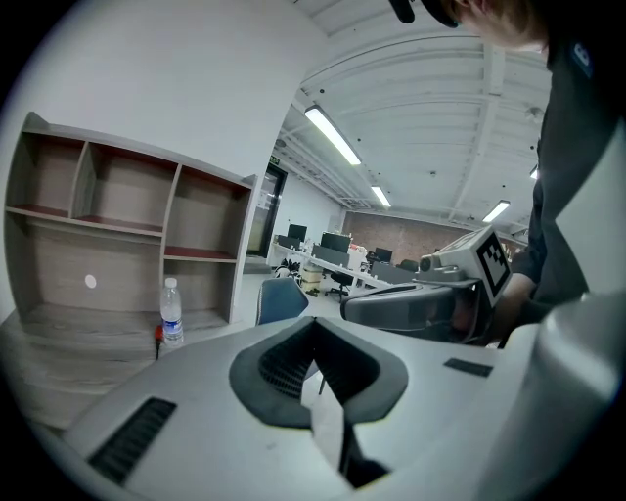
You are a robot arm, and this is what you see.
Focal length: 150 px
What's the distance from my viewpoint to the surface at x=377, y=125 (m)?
1.64m.
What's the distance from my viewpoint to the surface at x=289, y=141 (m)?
2.34m.
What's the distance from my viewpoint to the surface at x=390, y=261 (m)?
4.56m.
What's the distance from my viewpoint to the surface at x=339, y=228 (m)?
5.52m.
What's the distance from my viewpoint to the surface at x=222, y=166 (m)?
0.49m.
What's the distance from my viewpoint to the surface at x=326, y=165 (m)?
3.04m.
